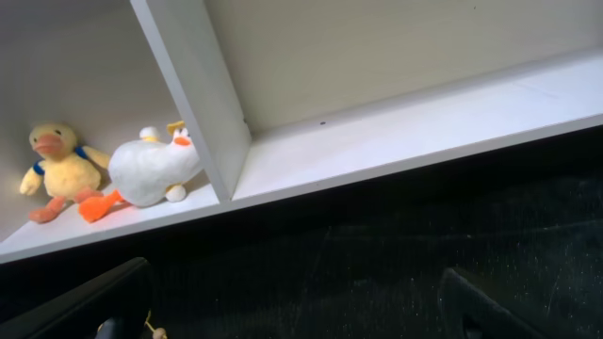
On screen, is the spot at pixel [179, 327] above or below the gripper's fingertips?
below

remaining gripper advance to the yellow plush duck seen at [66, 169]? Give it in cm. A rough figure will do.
29 cm

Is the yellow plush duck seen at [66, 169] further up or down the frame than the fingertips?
up

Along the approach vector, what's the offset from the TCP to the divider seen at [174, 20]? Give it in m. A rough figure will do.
0.25 m

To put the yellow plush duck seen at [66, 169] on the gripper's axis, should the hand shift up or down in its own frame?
down

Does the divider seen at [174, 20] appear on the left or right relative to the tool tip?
left

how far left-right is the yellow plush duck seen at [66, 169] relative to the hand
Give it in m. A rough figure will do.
0.32 m left

